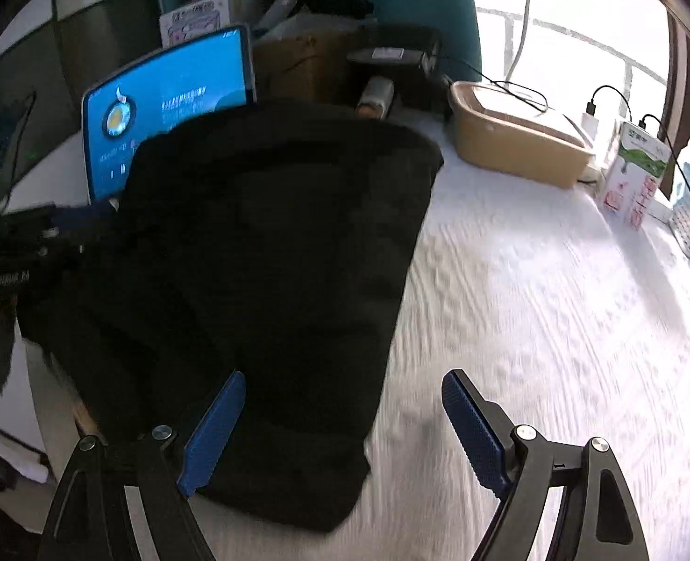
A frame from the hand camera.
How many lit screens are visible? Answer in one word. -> One
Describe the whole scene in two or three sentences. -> A dark piece of fabric is draped over part of a table with a white textured surface, and gripper fingers reach in from the bottom of the view. Behind the fabric is a lit screen, and further along the back of the table are a tan plastic container, a carton and several cables. Bright light comes in from the upper right.
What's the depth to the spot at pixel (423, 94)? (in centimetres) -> 27.2 cm
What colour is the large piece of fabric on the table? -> The large piece of fabric is black.
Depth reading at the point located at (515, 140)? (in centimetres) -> 20.6 cm
